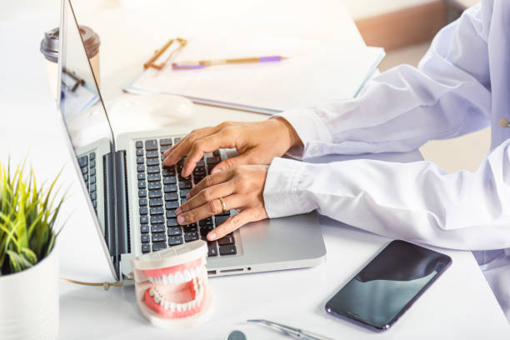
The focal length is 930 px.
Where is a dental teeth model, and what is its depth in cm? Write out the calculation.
Location: (173, 285)
Endpoints: (164, 327), (182, 244)
Size in the image = sqrt((182 - 164)^2 + (327 - 244)^2) = 85 px
Actual size ≈ 7.9 cm
Depth = focal length * actual size / size in the image = 930 * 7.9 / 85 = 86.4 cm
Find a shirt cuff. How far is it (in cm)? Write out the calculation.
Location: (285, 188)
Endpoints: (284, 158), (285, 215)
Size in the image = sqrt((285 - 284)^2 + (215 - 158)^2) = 57 px
Actual size ≈ 6.0 cm
Depth = focal length * actual size / size in the image = 930 * 6.0 / 57 = 97.9 cm
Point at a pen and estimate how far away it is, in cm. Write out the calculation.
Location: (224, 62)
Endpoints: (172, 66), (287, 57)
Size in the image = sqrt((287 - 172)^2 + (66 - 57)^2) = 115 px
Actual size ≈ 16.2 cm
Depth = focal length * actual size / size in the image = 930 * 16.2 / 115 = 131.0 cm
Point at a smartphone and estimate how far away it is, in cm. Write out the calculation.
Location: (387, 285)
Endpoints: (339, 317), (441, 253)
Size in the image = sqrt((441 - 339)^2 + (317 - 253)^2) = 120 px
Actual size ≈ 11.6 cm
Depth = focal length * actual size / size in the image = 930 * 11.6 / 120 = 89.9 cm
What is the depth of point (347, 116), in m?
1.142
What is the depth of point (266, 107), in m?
1.204
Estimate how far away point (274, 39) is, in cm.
138.1
